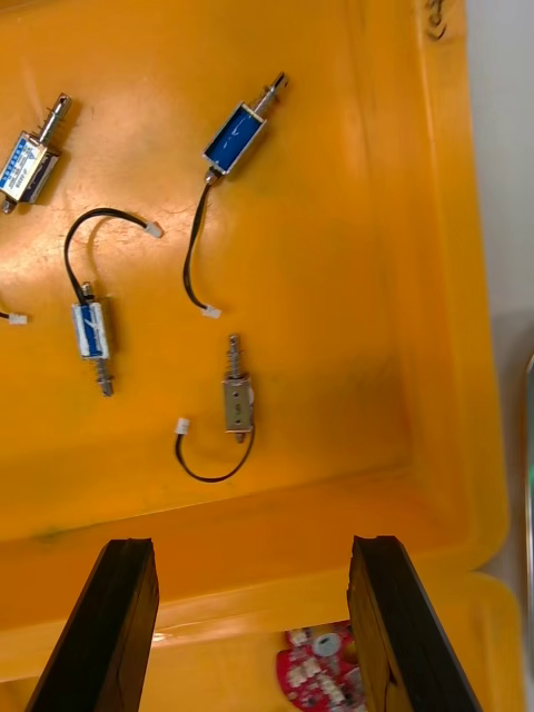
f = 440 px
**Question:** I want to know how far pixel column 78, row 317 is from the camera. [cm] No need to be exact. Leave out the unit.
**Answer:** 22

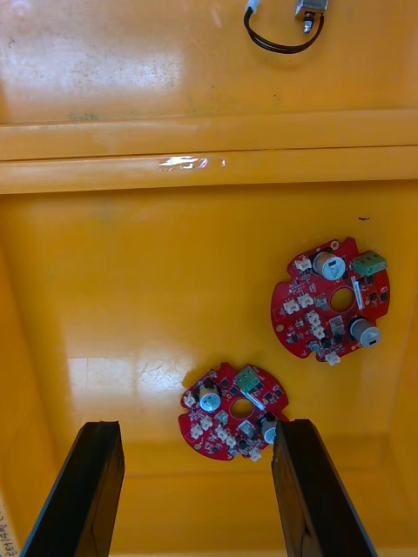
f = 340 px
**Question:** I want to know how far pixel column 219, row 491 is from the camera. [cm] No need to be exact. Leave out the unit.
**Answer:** 31

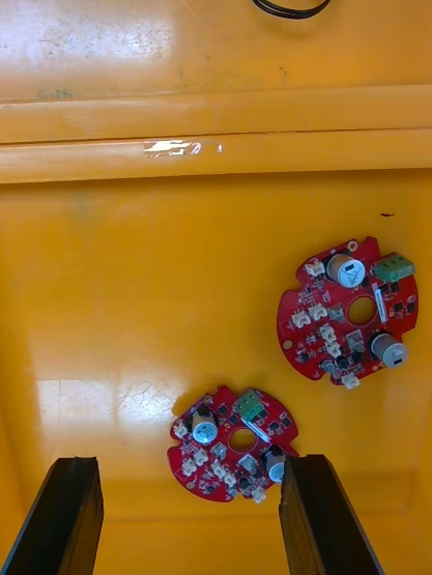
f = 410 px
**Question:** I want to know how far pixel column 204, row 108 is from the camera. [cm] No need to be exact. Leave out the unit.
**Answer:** 15

